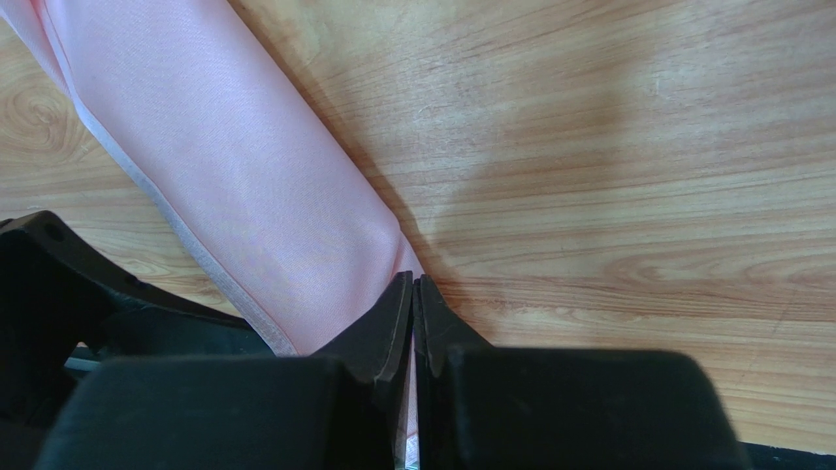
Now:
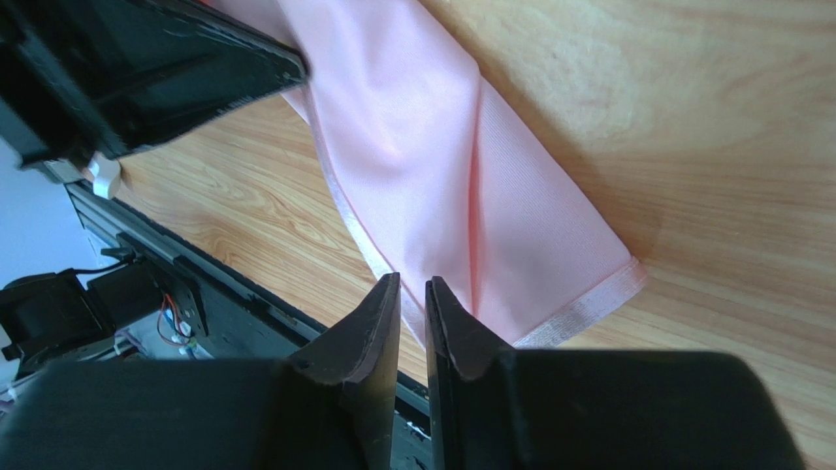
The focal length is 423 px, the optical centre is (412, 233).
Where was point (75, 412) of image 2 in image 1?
on the gripper
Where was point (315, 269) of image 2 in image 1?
hidden
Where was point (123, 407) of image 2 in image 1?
on the gripper
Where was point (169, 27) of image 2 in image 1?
out of view
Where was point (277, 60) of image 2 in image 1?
moved
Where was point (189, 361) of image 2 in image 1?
on the gripper
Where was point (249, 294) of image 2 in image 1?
hidden
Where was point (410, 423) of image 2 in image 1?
hidden
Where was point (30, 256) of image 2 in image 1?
out of view
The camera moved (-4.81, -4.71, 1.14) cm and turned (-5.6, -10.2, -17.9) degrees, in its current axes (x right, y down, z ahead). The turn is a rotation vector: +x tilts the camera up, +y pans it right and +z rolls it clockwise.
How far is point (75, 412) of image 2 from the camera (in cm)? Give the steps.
In image 1: it moves with the camera, so can't triangulate
Depth by eye ≈ 3.1 cm
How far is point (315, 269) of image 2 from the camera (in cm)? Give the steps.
In image 1: hidden, so can't triangulate
Depth by eye ≈ 27.3 cm
